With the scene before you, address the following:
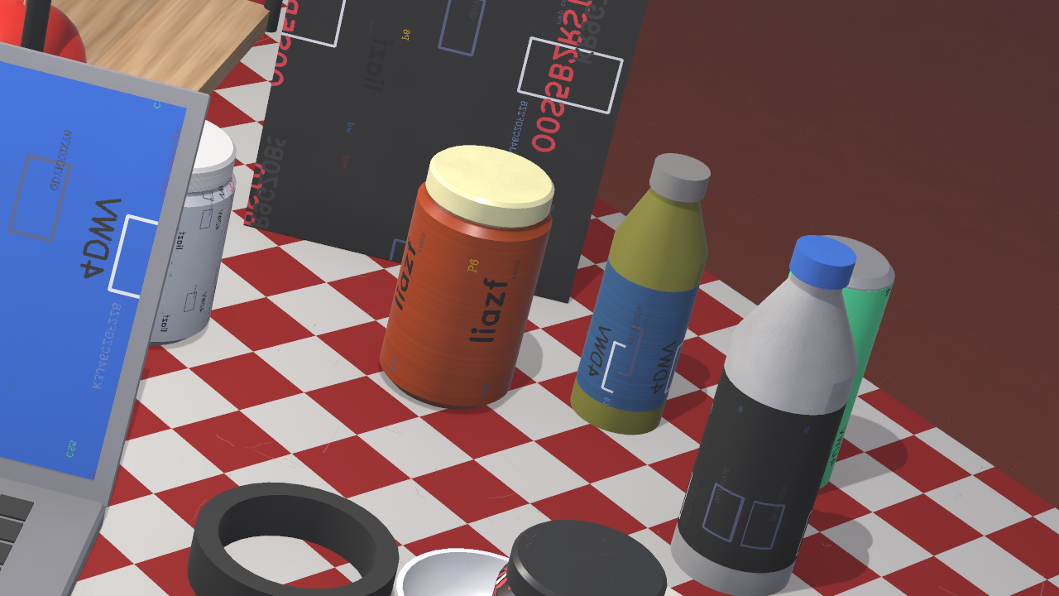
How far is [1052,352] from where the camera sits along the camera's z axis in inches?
125.70

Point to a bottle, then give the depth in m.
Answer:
[771, 429], 1.400 m

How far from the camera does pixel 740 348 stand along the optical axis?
1.40 m

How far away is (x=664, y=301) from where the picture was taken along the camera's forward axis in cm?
152.1

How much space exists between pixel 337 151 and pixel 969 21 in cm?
251.2

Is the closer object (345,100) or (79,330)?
(79,330)

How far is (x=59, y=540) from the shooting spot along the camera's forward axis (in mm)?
1337

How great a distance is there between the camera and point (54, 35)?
1.65 meters

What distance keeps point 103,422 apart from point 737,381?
30.6cm

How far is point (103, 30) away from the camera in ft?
5.98

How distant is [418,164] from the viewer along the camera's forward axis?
1.64 meters

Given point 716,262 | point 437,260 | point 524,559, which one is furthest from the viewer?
point 716,262

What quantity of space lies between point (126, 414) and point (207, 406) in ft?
0.40

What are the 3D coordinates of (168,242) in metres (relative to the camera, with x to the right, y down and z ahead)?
(-0.171, -0.026, 1.369)

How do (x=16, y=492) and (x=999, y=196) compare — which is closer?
(x=16, y=492)

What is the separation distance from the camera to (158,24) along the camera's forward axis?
184.8 centimetres

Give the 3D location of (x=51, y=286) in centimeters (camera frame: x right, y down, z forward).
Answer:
(-22.7, -0.5, 136.9)

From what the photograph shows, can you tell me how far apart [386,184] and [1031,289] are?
1797mm
